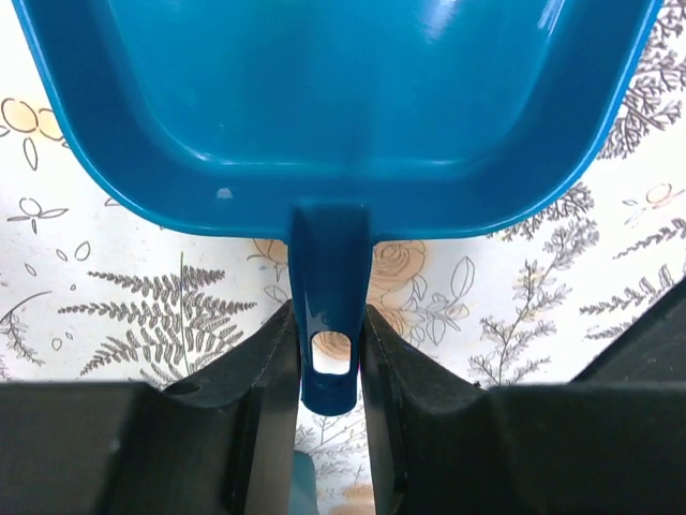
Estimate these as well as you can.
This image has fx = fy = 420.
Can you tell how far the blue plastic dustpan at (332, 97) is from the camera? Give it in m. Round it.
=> Depth: 0.11 m.
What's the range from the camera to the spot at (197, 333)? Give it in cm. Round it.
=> The depth is 18 cm.
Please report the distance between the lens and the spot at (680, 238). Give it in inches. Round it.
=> The camera is 6 in from the spot at (680, 238).
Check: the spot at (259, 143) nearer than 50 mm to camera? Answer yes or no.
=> no
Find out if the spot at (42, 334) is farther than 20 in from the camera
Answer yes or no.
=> no
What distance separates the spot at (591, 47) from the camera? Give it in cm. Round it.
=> Estimated at 9 cm.
